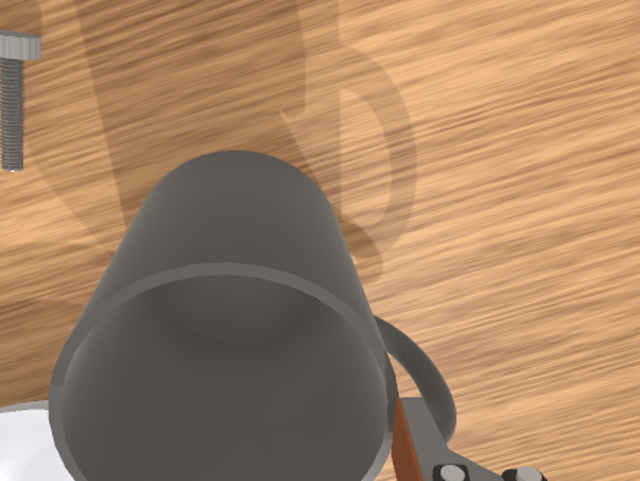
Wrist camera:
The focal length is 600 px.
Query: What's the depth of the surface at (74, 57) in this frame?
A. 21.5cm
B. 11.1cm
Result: A
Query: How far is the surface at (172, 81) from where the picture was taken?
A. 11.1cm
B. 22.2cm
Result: B
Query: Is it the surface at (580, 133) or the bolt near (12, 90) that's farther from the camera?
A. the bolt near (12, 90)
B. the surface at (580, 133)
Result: B
